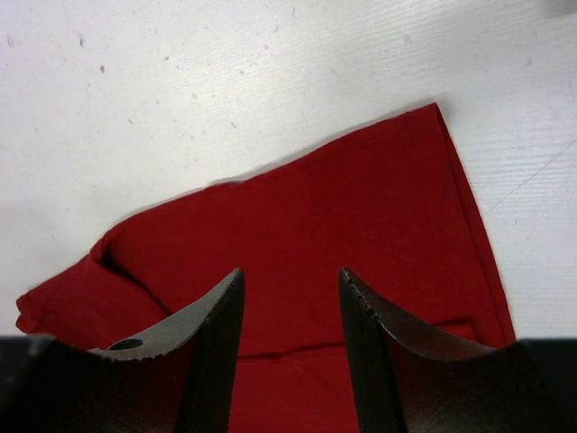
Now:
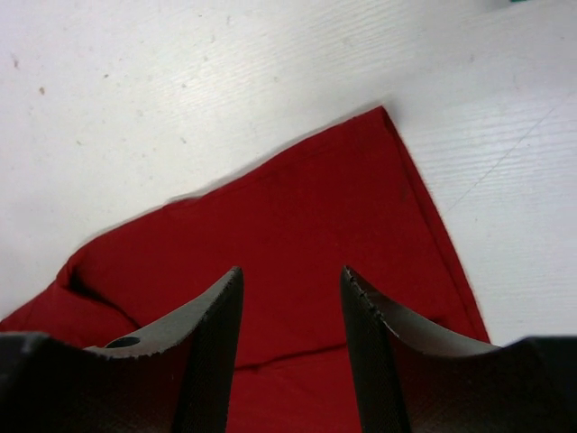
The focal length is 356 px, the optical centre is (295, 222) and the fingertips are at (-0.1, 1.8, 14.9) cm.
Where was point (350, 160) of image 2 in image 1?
[398, 154]
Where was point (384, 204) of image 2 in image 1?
[426, 200]
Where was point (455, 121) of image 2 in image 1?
[506, 122]
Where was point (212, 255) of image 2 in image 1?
[247, 240]
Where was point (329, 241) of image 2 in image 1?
[367, 233]
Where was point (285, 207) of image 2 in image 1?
[327, 196]
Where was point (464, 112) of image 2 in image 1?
[516, 114]
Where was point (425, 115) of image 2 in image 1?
[476, 114]
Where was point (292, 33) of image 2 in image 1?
[354, 28]
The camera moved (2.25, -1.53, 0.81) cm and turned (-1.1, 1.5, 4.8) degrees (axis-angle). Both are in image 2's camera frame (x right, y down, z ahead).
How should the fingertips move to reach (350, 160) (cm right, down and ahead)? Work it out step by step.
Same point in image 1: (398, 154)
Lens distortion: small
Corrected for the turn = (398, 154) rotated by (1.1, -1.5, -4.8) degrees = (382, 139)
Disparity in x = 382 − 350 = 32 px
Pixels from centre = 382 − 295 = 87 px
Depth = (focal length × move right − pixels from centre × move ahead) ÷ disparity = (356 × 2.25 − 87 × 0.81) ÷ 32 = (801 − 70.47) ÷ 32 = 730.53 ÷ 32 = 22.8 cm
Right of the camera = (x − centre x) × depth ÷ focal length = (350 − 295) × 22.8 ÷ 356 = 3.5 cm
Down from the camera = (y − centre y) × depth ÷ focal length = (160 − 222) × 22.8 ÷ 356 = -4.0 cm
From the fingertips = (right, down, depth) − fingertips = (3.5, -4.0, 22.8) − (-0.1, 1.8, 14.9) = (3.6, -5.8, 7.9) cm
Would closing now pinch that exact spot? no
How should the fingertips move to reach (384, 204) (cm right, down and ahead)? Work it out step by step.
Same point in image 1: (426, 200)
Lens distortion: small
Corrected for the turn = (426, 200) rotated by (1.1, -1.5, -4.8) degrees = (413, 183)
Disparity in x = 413 − 384 = 29 px
Pixels from centre = 413 − 295 = 118 px
Depth = (focal length × move right − pixels from centre × move ahead) ÷ disparity = (356 × 2.25 − 118 × 0.81) ÷ 29 = (801 − 95.58) ÷ 29 = 705.42 ÷ 29 = 24.3 cm
Right of the camera = (x − centre x) × depth ÷ focal length = (384 − 295) × 24.3 ÷ 356 = 6.1 cm
Down from the camera = (y − centre y) × depth ÷ focal length = (204 − 222) × 24.3 ÷ 356 = -1.2 cm
From the fingertips = (right, down, depth) − fingertips = (6.1, -1.2, 24.3) − (-0.1, 1.8, 14.9) = (6.2, -3.0, 9.4) cm
Would closing now pinch that exact spot? no
